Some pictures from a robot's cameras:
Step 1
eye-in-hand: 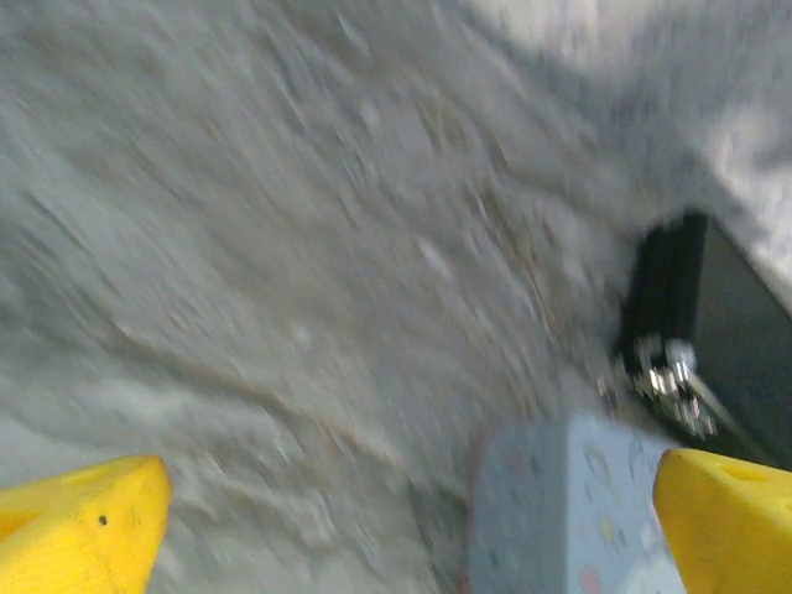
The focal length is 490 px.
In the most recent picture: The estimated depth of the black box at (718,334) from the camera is 39 centimetres.
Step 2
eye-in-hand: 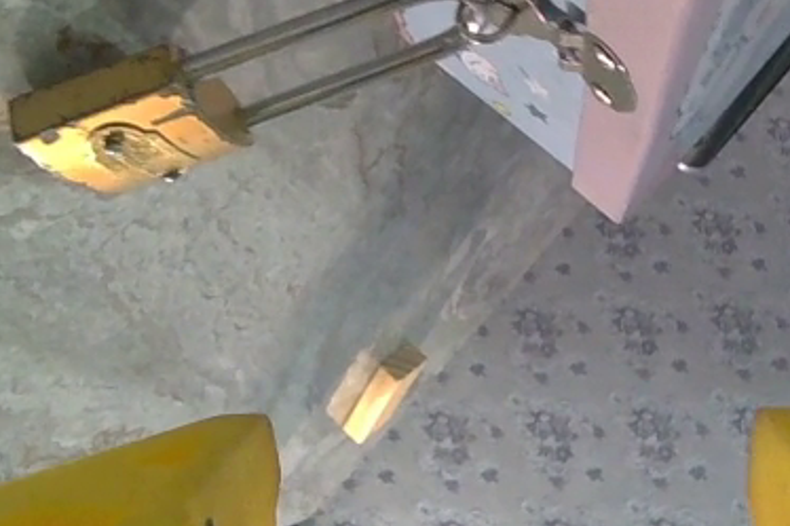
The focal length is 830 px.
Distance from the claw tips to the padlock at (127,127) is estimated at 7 centimetres.
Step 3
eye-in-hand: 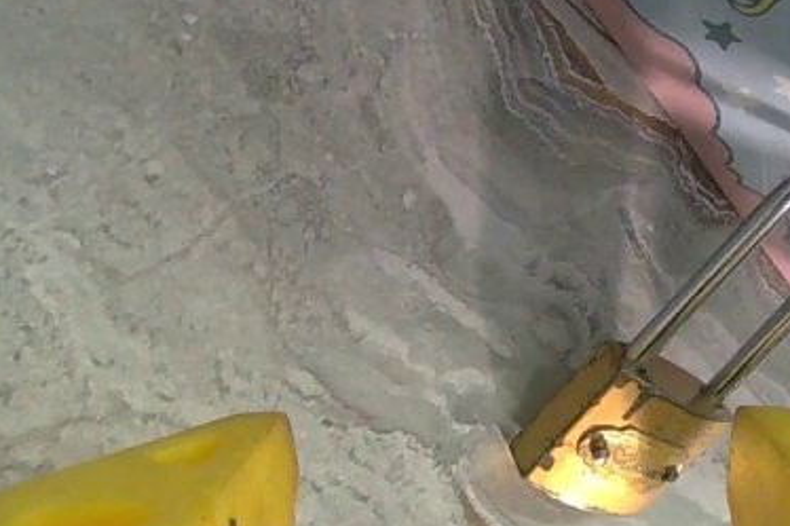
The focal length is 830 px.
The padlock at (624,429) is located 4 centimetres from the end effector's fingertips.
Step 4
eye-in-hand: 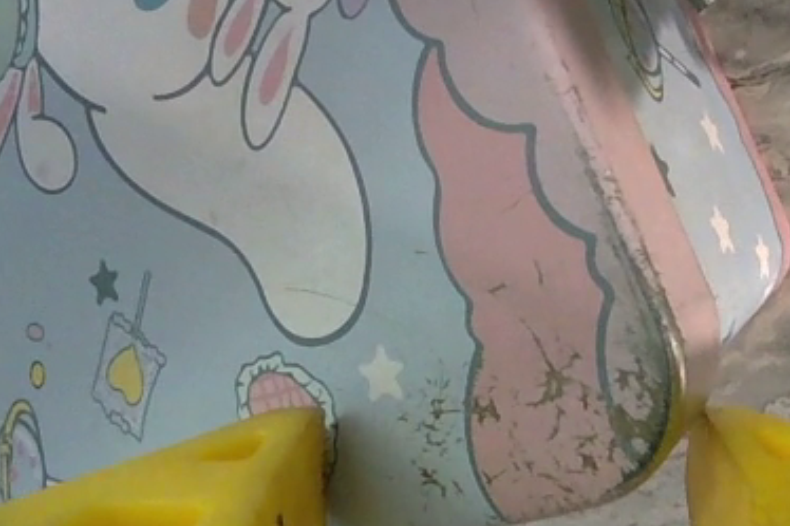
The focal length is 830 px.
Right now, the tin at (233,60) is 5 centimetres from the gripper tips.
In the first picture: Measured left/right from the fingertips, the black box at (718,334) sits 25 centimetres right.
